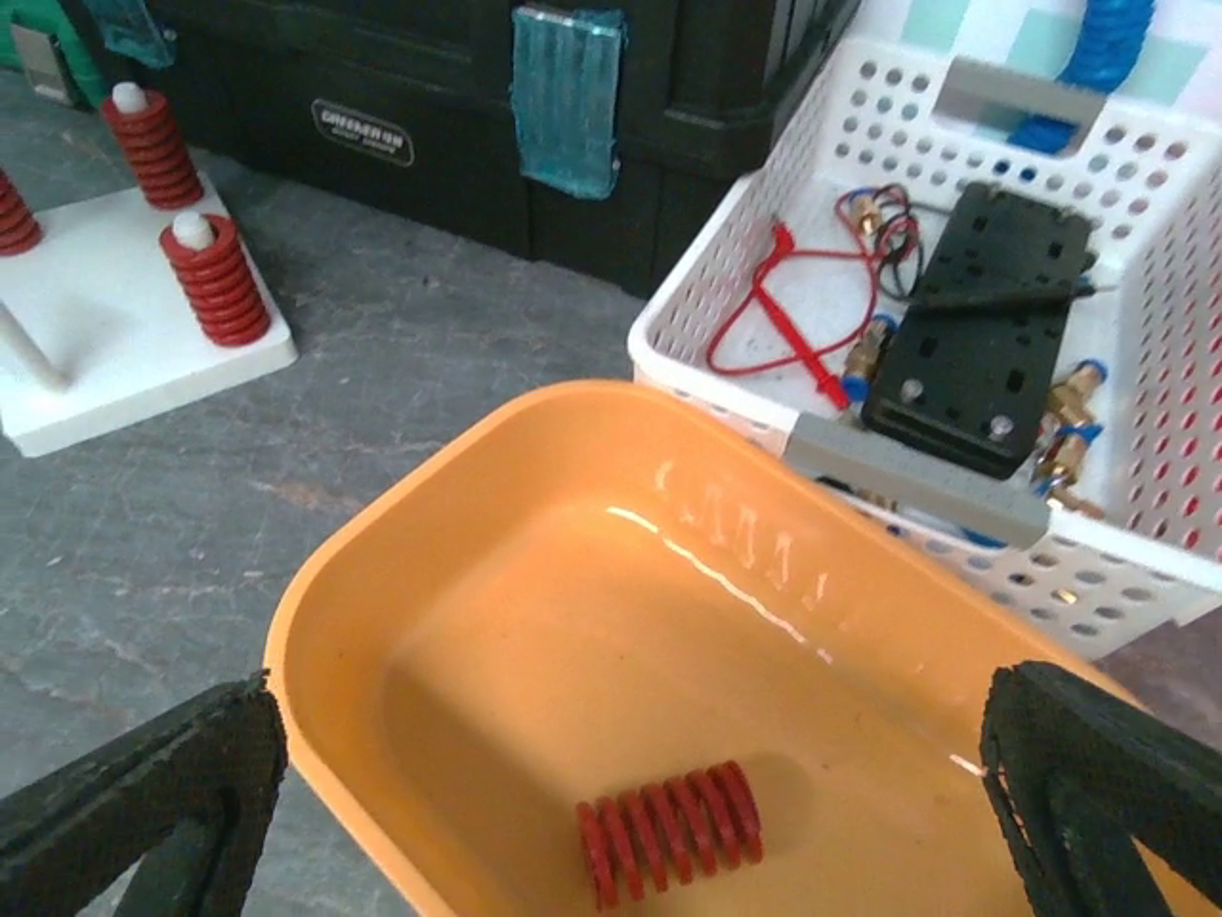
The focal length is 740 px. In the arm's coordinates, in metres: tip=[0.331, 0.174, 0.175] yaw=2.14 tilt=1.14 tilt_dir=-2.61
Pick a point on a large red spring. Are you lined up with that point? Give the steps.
Large red spring: pixel (669, 826)
Going straight down, the gripper lands at: (577, 899)
Gap right in the picture ≈ 0.024 m
Gap up in the picture ≈ 0.015 m
Picture right, in the arm's axes = (cos(yaw), sin(yaw)) = (cos(2.14), sin(2.14)) = (-0.539, 0.842)
Picture up, in the arm's axes = (-sin(yaw), cos(yaw)) = (-0.842, -0.539)
Move = gap right * picture right + gap up * picture up = 0.024 * (-0.539, 0.842) + 0.015 * (-0.842, -0.539) = (-0.026, 0.012) m
Target = tip + move = (0.331, 0.174) + (-0.026, 0.012) = (0.305, 0.186) m
Length of the move = sqrt((-0.026)^2 + 0.012^2) = 0.029 m
Lined up (within 0.02 m)? 0.029 >= 0.02, so no
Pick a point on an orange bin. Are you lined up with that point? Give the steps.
Orange bin: pixel (600, 600)
Going straight down, the gripper lands at: (577, 899)
Gap right in the picture ≈ 0.005 m
Gap up in the picture ≈ 0.098 m
Picture right, in the arm's axes = (cos(yaw), sin(yaw)) = (cos(2.14), sin(2.14)) = (-0.539, 0.842)
Picture up, in the arm's axes = (-sin(yaw), cos(yaw)) = (-0.842, -0.539)
Move = gap right * picture right + gap up * picture up = 0.005 * (-0.539, 0.842) + 0.098 * (-0.842, -0.539) = (-0.085, -0.049) m
Target = tip + move = (0.331, 0.174) + (-0.085, -0.049) = (0.246, 0.125) m
Length of the move = sqrt((-0.085)^2 + (-0.049)^2) = 0.098 m
Lined up (within 0.02 m)? 0.098 >= 0.02, so no
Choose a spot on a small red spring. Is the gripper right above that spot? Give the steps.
Small red spring: pixel (214, 276)
Going straight down, the gripper lands at: (577, 899)
Gap right in the picture ≈ -0.160 m
Gap up in the picture ≈ 0.213 m
Picture right, in the arm's axes = (cos(yaw), sin(yaw)) = (cos(2.14), sin(2.14)) = (-0.539, 0.842)
Picture up, in the arm's axes = (-sin(yaw), cos(yaw)) = (-0.842, -0.539)
Move = gap right * picture right + gap up * picture up = -0.160 * (-0.539, 0.842) + 0.213 * (-0.842, -0.539) = (-0.093, -0.250) m
Target = tip + move = (0.331, 0.174) + (-0.093, -0.250) = (0.238, -0.076) m
Length of the move = sqrt((-0.093)^2 + (-0.250)^2) = 0.267 m
Lined up (within 0.02 m)? 0.267 >= 0.02, so no
